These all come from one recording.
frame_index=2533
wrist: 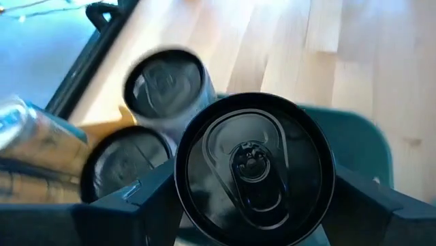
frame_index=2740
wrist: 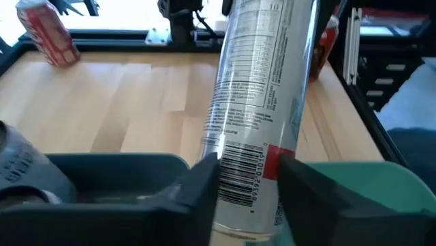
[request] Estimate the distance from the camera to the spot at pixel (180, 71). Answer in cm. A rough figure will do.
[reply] 48 centimetres
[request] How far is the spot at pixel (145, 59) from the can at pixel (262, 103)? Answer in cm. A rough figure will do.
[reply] 46 centimetres
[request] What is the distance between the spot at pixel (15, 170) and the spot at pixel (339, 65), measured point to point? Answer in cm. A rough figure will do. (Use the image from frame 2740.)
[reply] 56 centimetres
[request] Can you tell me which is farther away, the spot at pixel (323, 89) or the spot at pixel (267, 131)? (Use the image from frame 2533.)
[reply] The spot at pixel (323, 89)
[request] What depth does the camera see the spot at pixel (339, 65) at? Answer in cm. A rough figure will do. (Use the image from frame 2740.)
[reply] 50 centimetres
